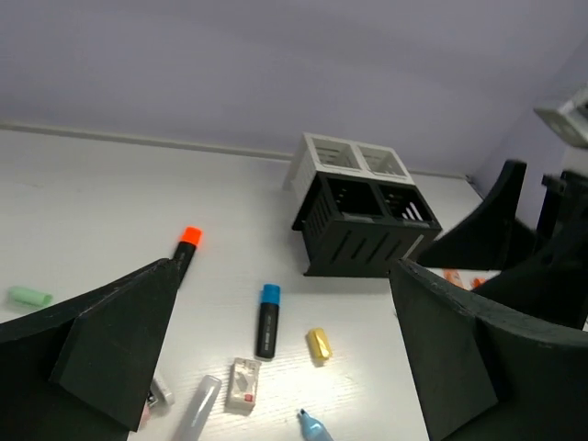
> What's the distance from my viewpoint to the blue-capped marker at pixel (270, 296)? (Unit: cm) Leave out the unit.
49.9
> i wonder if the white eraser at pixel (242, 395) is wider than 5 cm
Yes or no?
No
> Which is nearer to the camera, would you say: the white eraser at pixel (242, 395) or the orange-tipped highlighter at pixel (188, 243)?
white eraser
